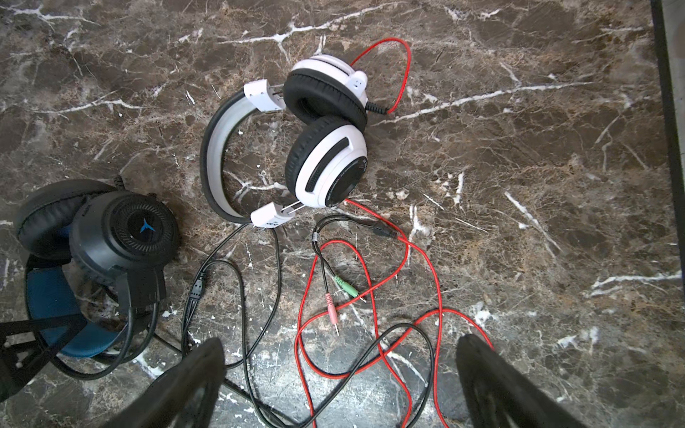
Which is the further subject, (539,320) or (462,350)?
(539,320)

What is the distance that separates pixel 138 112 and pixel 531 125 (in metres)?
0.562

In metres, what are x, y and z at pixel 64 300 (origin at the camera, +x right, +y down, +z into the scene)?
(-0.314, 0.095, 0.271)

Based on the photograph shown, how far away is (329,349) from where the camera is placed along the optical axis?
0.290 m

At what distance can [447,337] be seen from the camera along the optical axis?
0.276 metres

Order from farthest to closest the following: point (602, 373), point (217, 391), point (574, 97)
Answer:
1. point (574, 97)
2. point (602, 373)
3. point (217, 391)

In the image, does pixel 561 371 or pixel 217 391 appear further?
pixel 561 371

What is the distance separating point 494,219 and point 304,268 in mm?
240

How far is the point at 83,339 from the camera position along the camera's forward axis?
11.27 inches

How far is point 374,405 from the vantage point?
27.5 centimetres

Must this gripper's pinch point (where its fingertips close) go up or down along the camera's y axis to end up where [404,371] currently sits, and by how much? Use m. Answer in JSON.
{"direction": "down", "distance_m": 0.123}

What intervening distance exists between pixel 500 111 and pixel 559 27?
13.6 centimetres

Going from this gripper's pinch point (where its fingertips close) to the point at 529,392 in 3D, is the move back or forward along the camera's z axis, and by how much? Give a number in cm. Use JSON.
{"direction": "back", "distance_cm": 3.0}

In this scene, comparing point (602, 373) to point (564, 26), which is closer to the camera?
point (602, 373)

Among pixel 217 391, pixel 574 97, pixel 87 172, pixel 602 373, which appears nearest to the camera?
pixel 217 391

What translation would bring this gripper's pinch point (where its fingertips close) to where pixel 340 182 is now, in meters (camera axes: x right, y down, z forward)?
(0.000, -0.077, 0.151)

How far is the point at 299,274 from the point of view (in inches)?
12.10

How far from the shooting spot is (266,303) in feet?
1.006

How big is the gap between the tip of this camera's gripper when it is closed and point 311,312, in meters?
0.219

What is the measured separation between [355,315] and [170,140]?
355 millimetres

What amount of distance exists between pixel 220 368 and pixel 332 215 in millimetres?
227

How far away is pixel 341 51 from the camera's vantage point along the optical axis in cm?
34.9

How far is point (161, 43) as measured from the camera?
38.9cm

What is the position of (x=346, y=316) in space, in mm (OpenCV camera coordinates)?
(6, 121, 293)

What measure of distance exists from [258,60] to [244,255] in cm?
27.2

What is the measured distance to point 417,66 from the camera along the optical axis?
332mm

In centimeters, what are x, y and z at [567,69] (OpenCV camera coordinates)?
(28.9, -17.0, 30.7)
